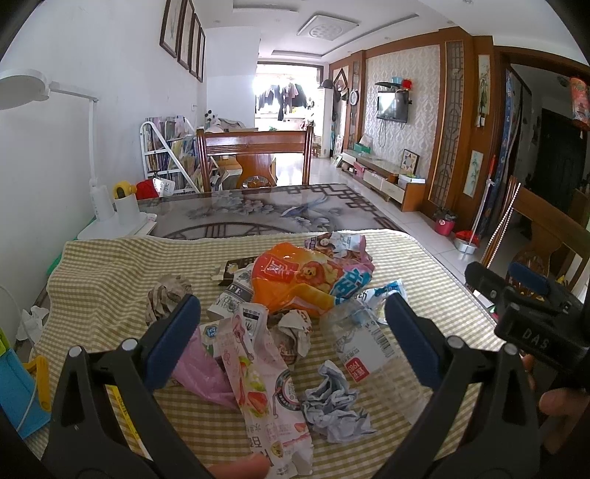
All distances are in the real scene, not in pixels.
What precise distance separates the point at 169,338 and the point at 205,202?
2.085ft

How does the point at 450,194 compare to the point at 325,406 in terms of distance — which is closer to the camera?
the point at 325,406

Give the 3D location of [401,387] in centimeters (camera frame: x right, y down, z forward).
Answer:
(12.7, 18.5, 20.1)

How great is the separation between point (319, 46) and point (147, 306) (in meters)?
4.765

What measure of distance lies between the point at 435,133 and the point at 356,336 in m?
2.790

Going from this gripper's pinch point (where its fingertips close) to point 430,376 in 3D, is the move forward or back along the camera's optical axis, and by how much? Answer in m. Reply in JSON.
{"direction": "back", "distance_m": 0.072}

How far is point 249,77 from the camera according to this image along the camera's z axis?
2.973 m

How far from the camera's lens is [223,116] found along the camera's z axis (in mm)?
3197

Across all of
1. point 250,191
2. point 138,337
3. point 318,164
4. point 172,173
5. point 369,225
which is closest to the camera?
point 138,337

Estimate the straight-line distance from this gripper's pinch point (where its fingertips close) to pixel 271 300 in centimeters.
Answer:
11.9

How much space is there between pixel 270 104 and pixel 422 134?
3546 mm

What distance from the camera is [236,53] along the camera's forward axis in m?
2.621

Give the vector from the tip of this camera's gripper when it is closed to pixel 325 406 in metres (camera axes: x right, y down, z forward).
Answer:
(0.026, 0.112, 0.017)

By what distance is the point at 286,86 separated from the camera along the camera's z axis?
4.499 meters

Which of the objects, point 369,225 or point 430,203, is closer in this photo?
point 369,225

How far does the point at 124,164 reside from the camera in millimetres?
758

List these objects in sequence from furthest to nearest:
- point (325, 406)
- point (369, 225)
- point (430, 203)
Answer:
point (430, 203), point (369, 225), point (325, 406)

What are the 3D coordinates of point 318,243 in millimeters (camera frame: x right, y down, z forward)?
(39, 19, 370)

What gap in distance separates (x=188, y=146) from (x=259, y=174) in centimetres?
89.2

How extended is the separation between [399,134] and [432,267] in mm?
3138

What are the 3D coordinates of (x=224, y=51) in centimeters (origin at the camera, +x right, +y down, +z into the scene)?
(-107.0, -272.8, 252.5)

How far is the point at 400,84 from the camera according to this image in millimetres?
2429

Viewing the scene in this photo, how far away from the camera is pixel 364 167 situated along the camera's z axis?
3.253 meters

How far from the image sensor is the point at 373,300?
296 mm

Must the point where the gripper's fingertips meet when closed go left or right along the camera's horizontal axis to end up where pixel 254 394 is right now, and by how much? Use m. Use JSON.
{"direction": "left", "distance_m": 0.031}

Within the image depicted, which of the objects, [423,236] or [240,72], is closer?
[423,236]

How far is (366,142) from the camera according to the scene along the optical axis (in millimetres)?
3719
